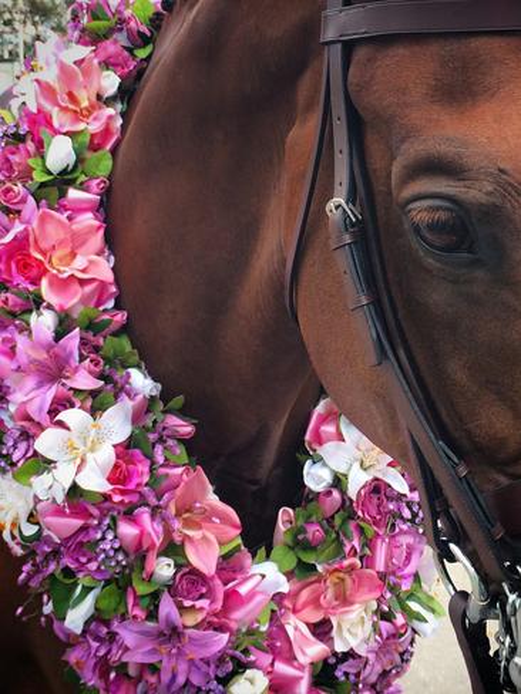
The purple flower near 172,647 lies at a distance from the purple orchid near 47,370 of about 23 centimeters.
From the image, the width of the white flower near 86,445 is estimated at 8 centimeters.
The width across the purple orchid near 47,370 works out to 7 centimeters.
Measured across, the purple flower near 172,647 comes to 7 centimeters.
From the lens, the pink orchid near 202,522 is about 88 centimeters away.
